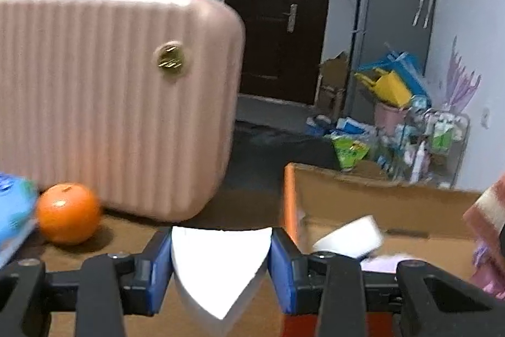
### Grasp planning: width of the white foam wedge seen at (222, 270) (millimetres)?
25

### How far is the white foam wedge seen at (222, 270) from where the picture was taken (millimetres)?
122

